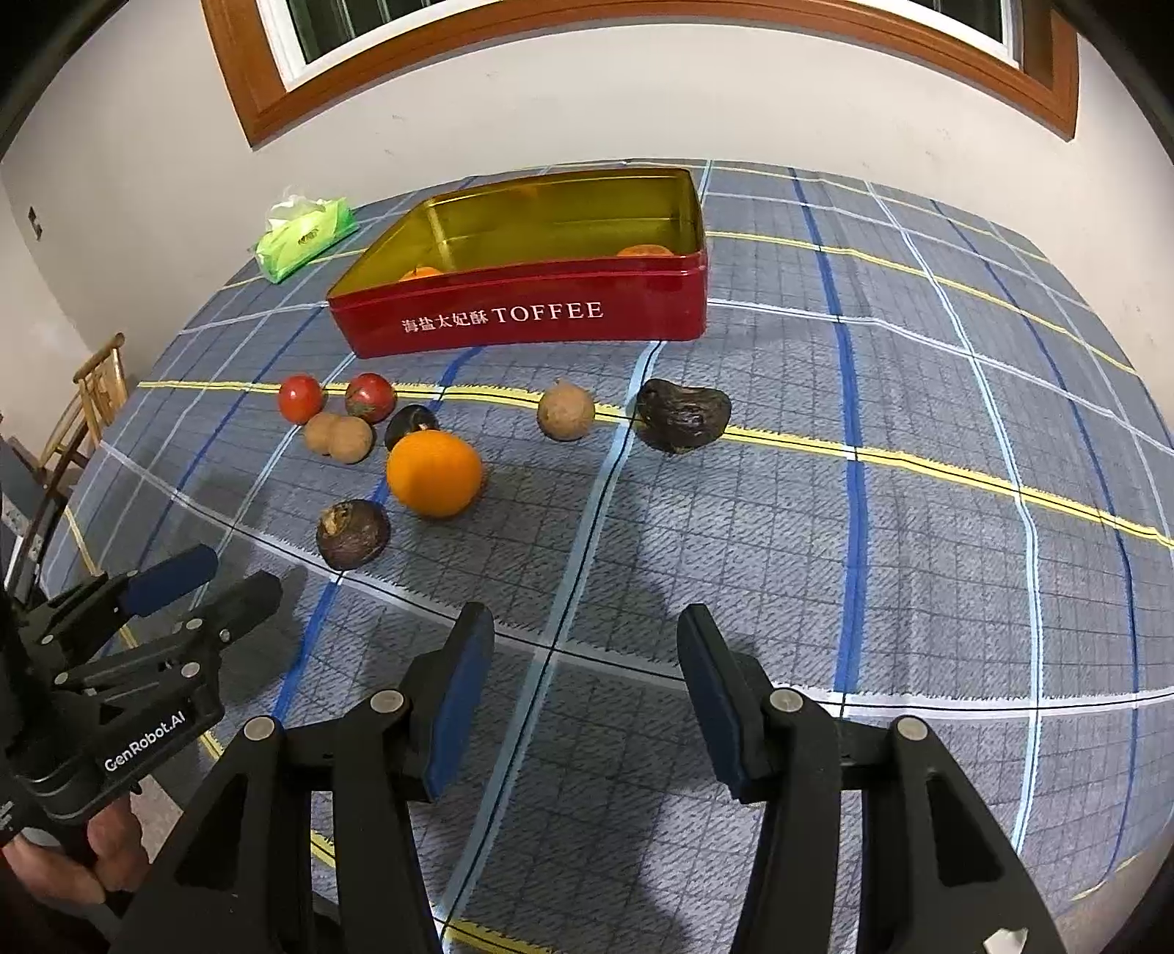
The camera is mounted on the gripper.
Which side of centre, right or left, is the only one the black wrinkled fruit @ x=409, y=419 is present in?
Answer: left
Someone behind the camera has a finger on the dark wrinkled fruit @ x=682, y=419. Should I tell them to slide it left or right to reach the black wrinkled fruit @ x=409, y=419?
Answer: left
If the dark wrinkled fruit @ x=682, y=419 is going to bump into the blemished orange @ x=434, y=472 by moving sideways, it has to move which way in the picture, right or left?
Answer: left
